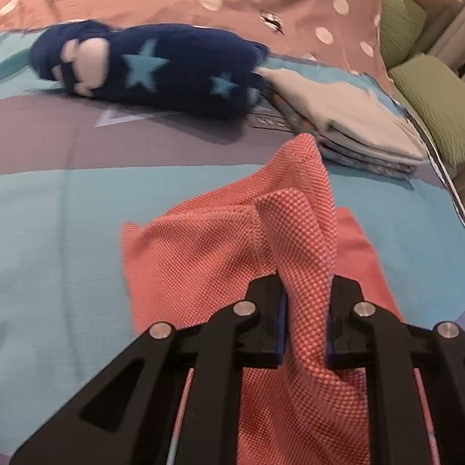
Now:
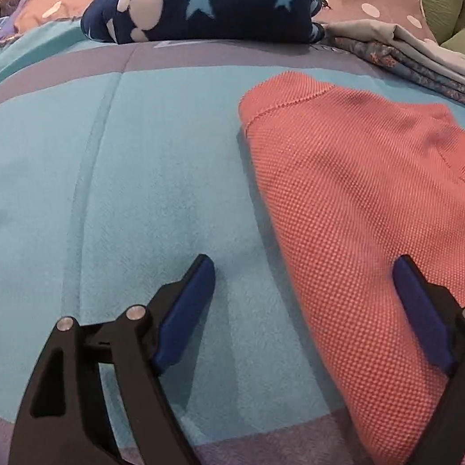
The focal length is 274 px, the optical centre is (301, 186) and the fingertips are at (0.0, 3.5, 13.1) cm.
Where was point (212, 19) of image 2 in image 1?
[154, 93]
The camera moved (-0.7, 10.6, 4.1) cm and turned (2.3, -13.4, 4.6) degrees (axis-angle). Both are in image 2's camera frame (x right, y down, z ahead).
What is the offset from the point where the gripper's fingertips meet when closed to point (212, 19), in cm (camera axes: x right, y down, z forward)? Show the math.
In image 1: (154, 93)
Lens distortion: too large to triangulate
Estimated depth ≈ 25.1 cm
Right of the camera ≈ -9.8 cm
Down from the camera ≈ -18.6 cm
From the fingertips = (right, down, depth) - fingertips = (-9.8, -18.6, 25.1) - (0.0, 3.5, 13.1) = (-9.8, -22.1, 12.0) cm
Between the fingers? no
